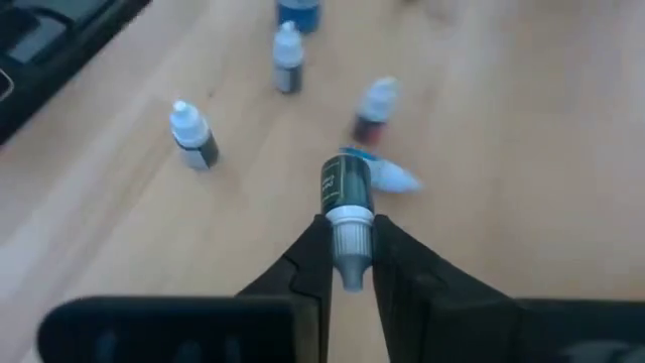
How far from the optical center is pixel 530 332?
0.034m

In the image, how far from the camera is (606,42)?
269 millimetres

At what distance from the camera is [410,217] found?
188 mm

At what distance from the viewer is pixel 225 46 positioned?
0.237m

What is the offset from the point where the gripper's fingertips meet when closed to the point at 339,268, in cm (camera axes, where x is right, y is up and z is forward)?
(-0.5, -0.8, -0.9)

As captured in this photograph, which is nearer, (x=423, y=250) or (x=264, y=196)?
(x=423, y=250)

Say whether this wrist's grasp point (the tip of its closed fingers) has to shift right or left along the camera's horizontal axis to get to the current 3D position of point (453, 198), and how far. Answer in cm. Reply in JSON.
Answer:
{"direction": "right", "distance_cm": 6.9}

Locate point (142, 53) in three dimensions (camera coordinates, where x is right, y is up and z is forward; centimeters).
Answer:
(-12.7, 9.1, 22.8)

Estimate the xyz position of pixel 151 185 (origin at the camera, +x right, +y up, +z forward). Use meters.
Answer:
(-0.097, -0.002, 0.185)

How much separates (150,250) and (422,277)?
151mm

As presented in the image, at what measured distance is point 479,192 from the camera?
199 mm

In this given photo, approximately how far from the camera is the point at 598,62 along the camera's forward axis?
258 mm

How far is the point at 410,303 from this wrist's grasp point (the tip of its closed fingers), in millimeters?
42

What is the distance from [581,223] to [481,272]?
7.6 centimetres

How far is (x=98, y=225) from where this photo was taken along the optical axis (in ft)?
0.566

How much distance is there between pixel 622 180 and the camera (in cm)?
21.1

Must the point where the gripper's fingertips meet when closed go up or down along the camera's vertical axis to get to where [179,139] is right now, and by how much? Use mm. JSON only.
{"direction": "up", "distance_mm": 40}

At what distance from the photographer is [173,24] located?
0.798 ft

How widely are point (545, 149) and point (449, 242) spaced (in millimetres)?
102

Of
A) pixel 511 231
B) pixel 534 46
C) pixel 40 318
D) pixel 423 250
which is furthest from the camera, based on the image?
pixel 534 46

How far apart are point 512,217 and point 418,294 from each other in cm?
16.0

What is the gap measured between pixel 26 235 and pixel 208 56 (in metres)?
0.152

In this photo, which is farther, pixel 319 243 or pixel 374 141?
pixel 374 141

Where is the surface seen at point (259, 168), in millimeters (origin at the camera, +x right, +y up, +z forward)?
(-37, 8, 195)

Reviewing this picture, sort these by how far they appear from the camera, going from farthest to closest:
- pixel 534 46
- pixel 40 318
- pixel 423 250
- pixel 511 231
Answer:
pixel 534 46 > pixel 511 231 > pixel 40 318 > pixel 423 250

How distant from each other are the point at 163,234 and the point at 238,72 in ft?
0.397

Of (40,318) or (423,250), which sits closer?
(423,250)
